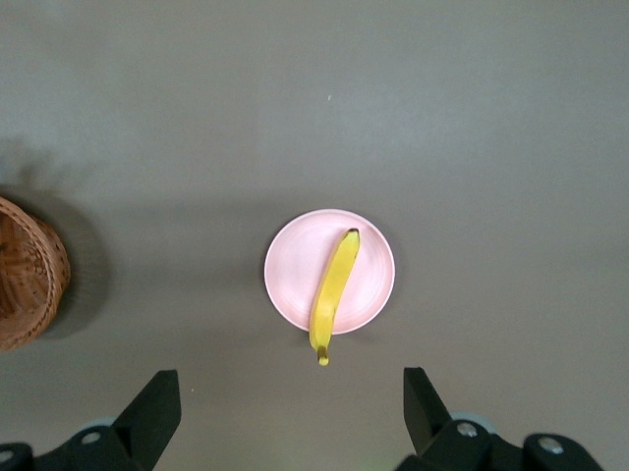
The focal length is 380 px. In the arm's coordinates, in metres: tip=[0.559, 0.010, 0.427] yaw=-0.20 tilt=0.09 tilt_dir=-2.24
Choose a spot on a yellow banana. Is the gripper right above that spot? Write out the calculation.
Yellow banana: pixel (339, 267)
Where the gripper would land: (317, 223)
Error right in the picture ≈ 0.032 m
Error up in the picture ≈ -0.063 m
Picture right, in the arm's axes = (cos(yaw), sin(yaw)) = (cos(-0.20), sin(-0.20)) = (0.980, -0.199)
Picture up, in the arm's axes = (-sin(yaw), cos(yaw)) = (0.199, 0.980)
Move = error right × picture right + error up × picture up = 0.032 × (0.980, -0.199) + (-0.063) × (0.199, 0.980) = (0.019, -0.068) m
Target = tip + move = (0.559, 0.010) + (0.019, -0.068) = (0.578, -0.058) m
Length of the move = √(0.019² + (-0.068)²) = 0.071 m
Lined up (within 0.02 m)? 0.071 ≥ 0.02, so no
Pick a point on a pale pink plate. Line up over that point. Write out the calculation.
Pale pink plate: pixel (300, 250)
Where the gripper would land: (317, 223)
Error right in the picture ≈ -0.027 m
Error up in the picture ≈ -0.042 m
Picture right, in the arm's axes = (cos(yaw), sin(yaw)) = (cos(-0.20), sin(-0.20)) = (0.980, -0.199)
Picture up, in the arm's axes = (-sin(yaw), cos(yaw)) = (0.199, 0.980)
Move = error right × picture right + error up × picture up = -0.027 × (0.980, -0.199) + (-0.042) × (0.199, 0.980) = (-0.035, -0.036) m
Target = tip + move = (0.559, 0.010) + (-0.035, -0.036) = (0.524, -0.026) m
Length of the move = √((-0.035)² + (-0.036)²) = 0.050 m
Lined up before moving (within 0.02 m)? 0.050 ≥ 0.02, so no
